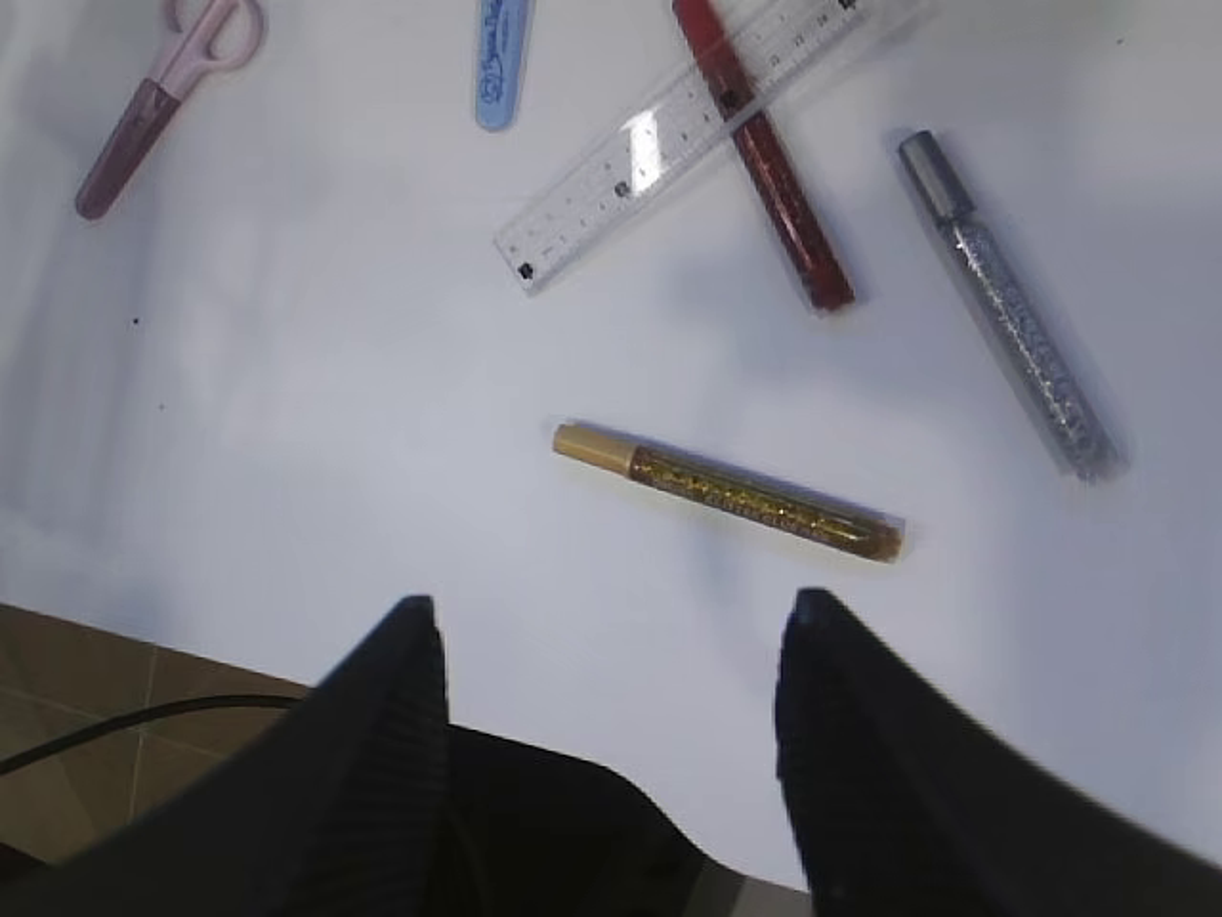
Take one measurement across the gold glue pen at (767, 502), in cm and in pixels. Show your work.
Actual span ≈ 12.9 cm
Opposite edges: (556, 434), (899, 545)
Apparent span = sqrt((899 - 556)^2 + (545 - 434)^2) = 361 px
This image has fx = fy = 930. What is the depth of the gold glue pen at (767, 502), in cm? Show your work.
Depth = focal length * actual span / apparent span = 930 * 12.9 / 361 = 33.2 cm
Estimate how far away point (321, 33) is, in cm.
40.0
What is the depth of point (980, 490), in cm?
32.1
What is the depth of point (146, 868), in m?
0.07
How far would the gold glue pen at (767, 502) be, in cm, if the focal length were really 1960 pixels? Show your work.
Depth = focal length * actual span / apparent span = 1960 * 12.9 / 361 = 70.0 cm
